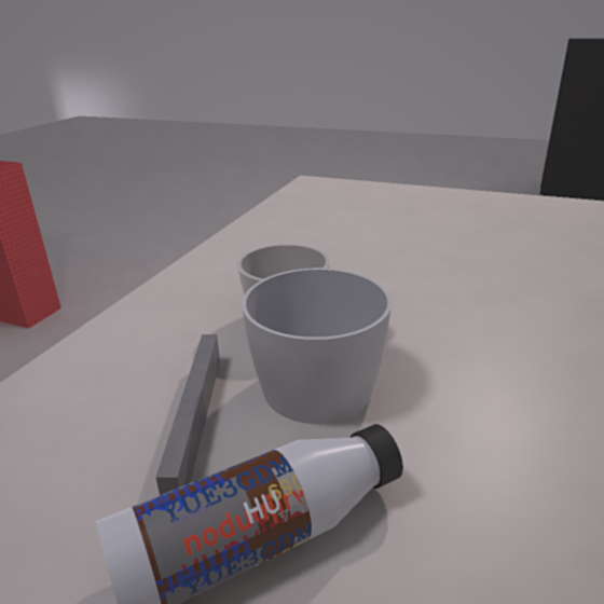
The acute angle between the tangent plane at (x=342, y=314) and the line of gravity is 8°.
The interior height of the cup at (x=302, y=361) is 6.1 cm.
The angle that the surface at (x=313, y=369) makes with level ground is 84°.
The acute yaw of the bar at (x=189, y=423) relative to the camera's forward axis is 1°.
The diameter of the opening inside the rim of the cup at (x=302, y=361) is 8.8 cm.
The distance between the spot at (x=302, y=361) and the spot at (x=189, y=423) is 7.3 cm.
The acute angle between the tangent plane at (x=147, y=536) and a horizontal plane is 19°.
